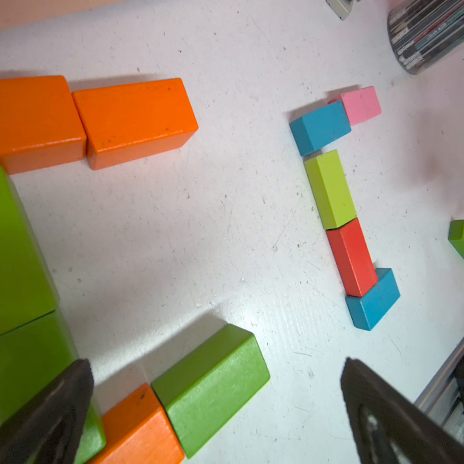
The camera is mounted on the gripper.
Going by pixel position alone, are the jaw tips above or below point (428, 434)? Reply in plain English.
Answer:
In the camera image, the jaw tips are above point (428, 434).
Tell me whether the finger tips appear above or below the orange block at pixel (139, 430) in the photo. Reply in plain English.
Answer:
In the photo, the finger tips are above the orange block at pixel (139, 430).
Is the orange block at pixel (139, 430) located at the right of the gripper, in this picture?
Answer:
no
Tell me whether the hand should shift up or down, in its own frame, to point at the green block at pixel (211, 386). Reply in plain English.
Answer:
For pointing at the green block at pixel (211, 386), the required vertical shift in the gripper frame is down.
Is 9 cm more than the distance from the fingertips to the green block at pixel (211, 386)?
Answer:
yes
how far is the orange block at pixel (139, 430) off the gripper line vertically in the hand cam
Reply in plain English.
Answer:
In gripper coordinates, the vertical delta from the gripper's pointing axis to the orange block at pixel (139, 430) is 4 cm down.
